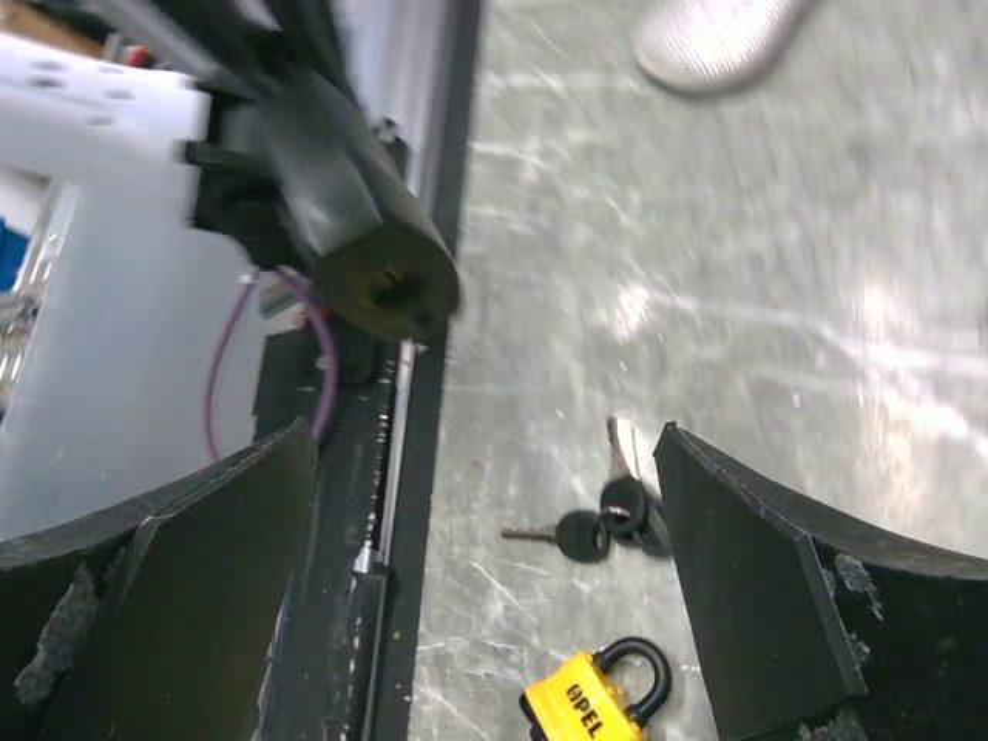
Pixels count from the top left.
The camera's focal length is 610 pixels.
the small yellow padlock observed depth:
27 centimeters
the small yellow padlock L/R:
right
